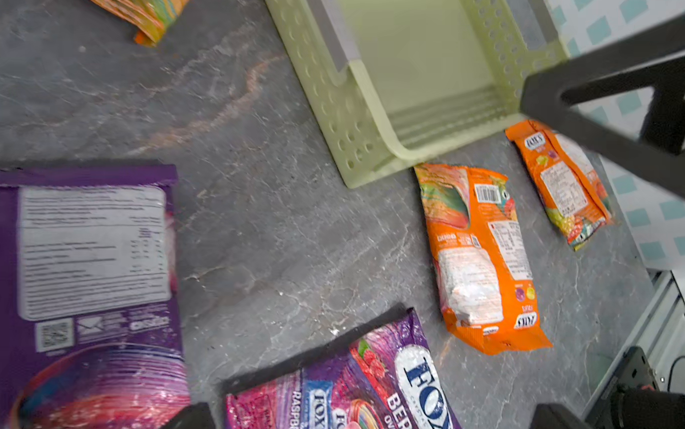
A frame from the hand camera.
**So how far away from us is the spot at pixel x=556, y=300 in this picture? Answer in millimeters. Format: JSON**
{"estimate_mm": 373}

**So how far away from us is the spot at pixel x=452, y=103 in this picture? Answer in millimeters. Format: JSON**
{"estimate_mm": 372}

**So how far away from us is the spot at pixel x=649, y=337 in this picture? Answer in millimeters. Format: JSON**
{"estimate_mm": 447}

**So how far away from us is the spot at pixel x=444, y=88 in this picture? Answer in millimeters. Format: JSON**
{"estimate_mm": 372}

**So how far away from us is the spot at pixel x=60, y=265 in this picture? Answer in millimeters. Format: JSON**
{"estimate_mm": 166}

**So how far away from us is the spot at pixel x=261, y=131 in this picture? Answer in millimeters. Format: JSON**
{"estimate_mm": 261}

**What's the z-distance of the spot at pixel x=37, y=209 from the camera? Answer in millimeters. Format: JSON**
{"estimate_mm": 170}

